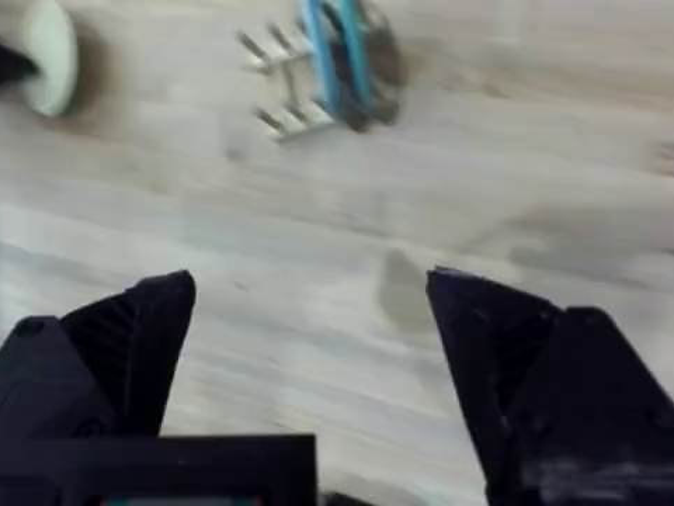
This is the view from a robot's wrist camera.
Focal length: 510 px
Is the teal plate seen at 329,58 nearer than 84 cm to the camera or not? (yes/no)
=> Yes
Which is the closer of the two, the point at 86,297 or the point at 403,319?
=> point at 403,319
Along the viewing direction, how far away is the point at 37,118, in centimeters? Just the number.
=> 55.8
I want the depth gap: how far behind the point at 666,225 is the dish rack seen at 291,87, in centimeters? Just the number.
=> 6.6
What's the z-distance of the point at 70,235 from the camera, in centimeters? Just the number.
=> 55.4
